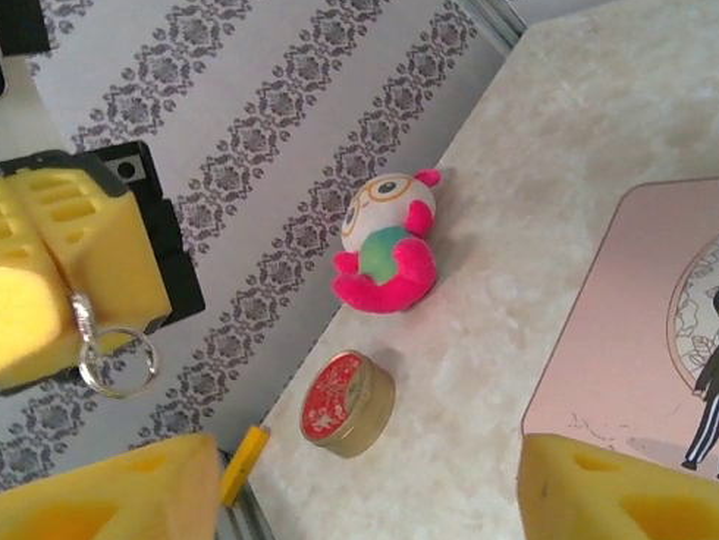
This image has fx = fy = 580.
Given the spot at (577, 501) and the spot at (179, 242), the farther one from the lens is the spot at (179, 242).
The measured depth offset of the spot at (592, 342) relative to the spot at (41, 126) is 12.7 centimeters.
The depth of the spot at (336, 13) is 74.7 centimeters.
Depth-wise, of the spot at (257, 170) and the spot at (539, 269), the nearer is the spot at (539, 269).
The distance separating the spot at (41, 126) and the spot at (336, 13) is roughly 63.3 centimeters.
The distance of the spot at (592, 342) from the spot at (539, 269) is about 19.9 centimeters.
